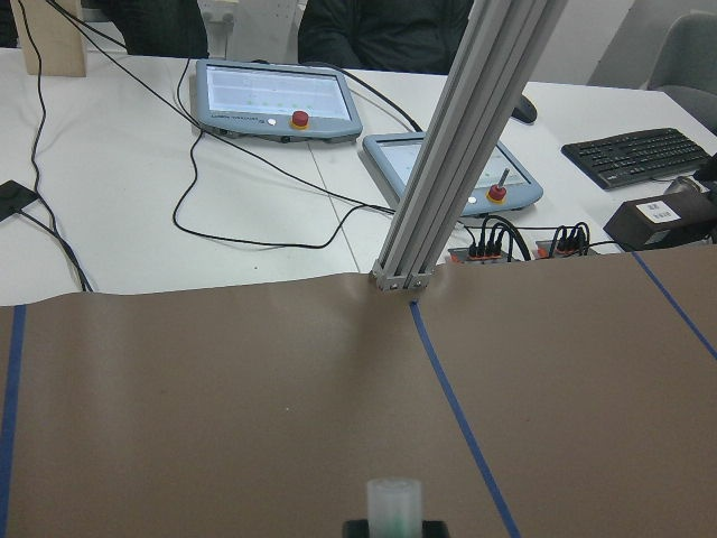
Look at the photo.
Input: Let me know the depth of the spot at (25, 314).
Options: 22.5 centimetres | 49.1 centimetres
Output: 49.1 centimetres
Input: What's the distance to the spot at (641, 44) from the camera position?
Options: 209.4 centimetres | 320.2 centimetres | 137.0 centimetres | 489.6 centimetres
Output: 209.4 centimetres
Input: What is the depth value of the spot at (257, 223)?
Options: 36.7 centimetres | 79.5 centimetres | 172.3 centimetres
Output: 79.5 centimetres
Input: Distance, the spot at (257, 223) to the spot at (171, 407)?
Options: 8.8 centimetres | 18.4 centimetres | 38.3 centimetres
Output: 38.3 centimetres
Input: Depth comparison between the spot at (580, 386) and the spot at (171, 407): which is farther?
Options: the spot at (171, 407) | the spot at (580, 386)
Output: the spot at (580, 386)
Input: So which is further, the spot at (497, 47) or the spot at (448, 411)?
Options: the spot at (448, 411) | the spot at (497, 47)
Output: the spot at (448, 411)
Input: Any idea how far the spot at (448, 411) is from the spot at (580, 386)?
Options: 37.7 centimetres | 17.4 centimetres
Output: 17.4 centimetres
